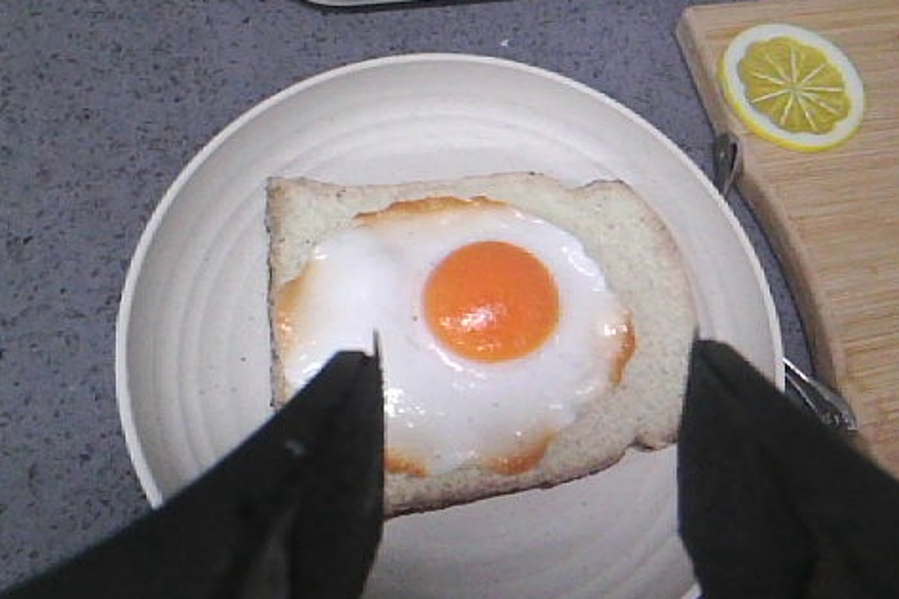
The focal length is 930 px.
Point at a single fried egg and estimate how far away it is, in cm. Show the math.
Pixel: (462, 324)
Opposite edges: (349, 226), (556, 433)
Size in the image = √((556 - 349)² + (433 - 226)²) = 293 px
Actual size ≈ 8.8 cm
Distance = focal length · actual size / size in the image = 930 · 8.8 / 293 = 27.9 cm
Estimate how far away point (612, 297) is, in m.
0.295
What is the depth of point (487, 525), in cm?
27.4
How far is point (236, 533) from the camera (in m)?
0.076
